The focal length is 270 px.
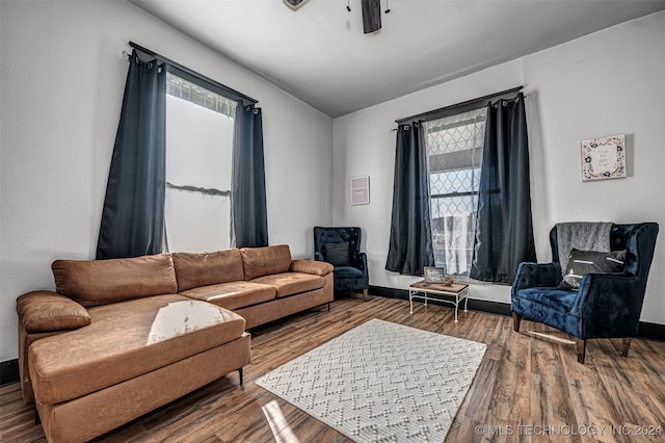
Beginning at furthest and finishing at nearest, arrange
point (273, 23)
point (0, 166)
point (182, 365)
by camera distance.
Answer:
1. point (273, 23)
2. point (0, 166)
3. point (182, 365)

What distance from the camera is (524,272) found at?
2.73 metres

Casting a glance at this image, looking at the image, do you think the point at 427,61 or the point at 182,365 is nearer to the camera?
the point at 182,365

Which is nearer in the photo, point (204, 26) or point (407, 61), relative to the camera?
point (204, 26)

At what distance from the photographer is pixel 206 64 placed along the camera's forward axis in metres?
3.11

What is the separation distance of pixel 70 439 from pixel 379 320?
102 inches

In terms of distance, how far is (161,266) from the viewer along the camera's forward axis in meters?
2.45

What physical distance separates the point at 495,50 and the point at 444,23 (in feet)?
2.89

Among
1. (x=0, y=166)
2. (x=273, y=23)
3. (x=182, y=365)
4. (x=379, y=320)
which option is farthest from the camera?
(x=379, y=320)

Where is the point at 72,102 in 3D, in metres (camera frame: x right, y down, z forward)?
(-2.07, -0.95, 2.17)

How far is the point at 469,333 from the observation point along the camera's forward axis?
279cm

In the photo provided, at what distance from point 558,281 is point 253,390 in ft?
9.79

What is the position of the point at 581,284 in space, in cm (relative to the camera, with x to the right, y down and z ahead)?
(197, 50, 216)

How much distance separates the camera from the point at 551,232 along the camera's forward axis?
2.97 m

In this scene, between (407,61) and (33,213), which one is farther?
(407,61)

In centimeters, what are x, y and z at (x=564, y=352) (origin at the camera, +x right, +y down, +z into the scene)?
(198, 111, 233)

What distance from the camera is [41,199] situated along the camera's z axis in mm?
2021

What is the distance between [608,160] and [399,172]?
2225 millimetres

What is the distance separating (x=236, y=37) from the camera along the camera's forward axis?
9.57 ft

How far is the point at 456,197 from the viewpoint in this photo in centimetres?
370

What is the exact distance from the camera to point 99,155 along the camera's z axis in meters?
2.31

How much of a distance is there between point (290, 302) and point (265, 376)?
3.33ft

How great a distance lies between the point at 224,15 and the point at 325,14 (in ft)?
3.13
